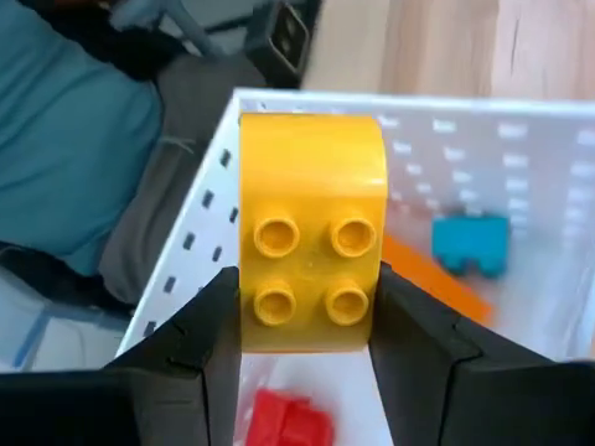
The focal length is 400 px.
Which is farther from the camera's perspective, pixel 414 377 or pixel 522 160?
pixel 522 160

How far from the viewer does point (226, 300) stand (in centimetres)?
8.3

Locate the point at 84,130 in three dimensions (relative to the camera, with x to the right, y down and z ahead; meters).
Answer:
(-0.288, -0.125, 0.527)

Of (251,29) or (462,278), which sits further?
(251,29)

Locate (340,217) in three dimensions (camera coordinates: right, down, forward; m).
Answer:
(0.009, -0.001, 0.085)

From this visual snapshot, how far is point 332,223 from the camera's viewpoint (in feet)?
0.277

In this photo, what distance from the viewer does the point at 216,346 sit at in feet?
0.223

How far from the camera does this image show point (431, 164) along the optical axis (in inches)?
6.62

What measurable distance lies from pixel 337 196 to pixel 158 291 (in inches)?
4.13

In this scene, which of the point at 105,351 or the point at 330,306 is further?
the point at 105,351

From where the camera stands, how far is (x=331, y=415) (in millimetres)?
229

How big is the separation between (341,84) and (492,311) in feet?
0.635

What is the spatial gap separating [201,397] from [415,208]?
187 millimetres

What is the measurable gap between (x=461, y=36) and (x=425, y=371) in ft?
0.883

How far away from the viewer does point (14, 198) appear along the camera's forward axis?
494 millimetres

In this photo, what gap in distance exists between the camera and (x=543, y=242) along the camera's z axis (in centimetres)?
20.9

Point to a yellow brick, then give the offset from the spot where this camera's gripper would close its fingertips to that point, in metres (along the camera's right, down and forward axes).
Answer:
[312, 236], offset (0.000, -0.015, -0.024)

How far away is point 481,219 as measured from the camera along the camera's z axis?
204mm

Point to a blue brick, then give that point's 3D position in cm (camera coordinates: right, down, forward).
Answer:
(469, 242), at (8.4, 0.9, 20.4)
